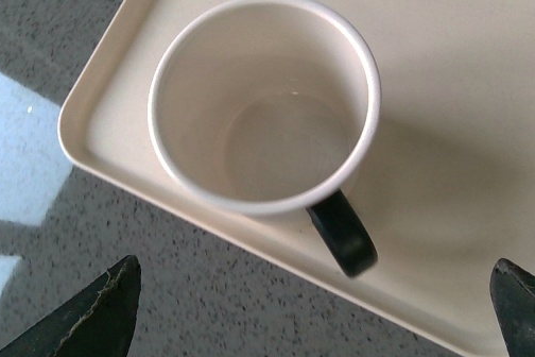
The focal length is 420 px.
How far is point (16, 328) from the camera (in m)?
0.251
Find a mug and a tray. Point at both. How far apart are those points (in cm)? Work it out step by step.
Mug: at (263, 111), depth ≈ 25.9 cm
Tray: at (485, 169), depth ≈ 23.6 cm
Offset across the image ≈ 13.0 cm
Depth offset = 25.9 - 23.6 = 2.3 cm
Distance = sqrt(offset across the image^2 + depth offset^2) = sqrt(13.0^2 + 2.3^2) = 13.2 cm
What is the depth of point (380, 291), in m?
0.226
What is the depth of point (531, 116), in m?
0.240
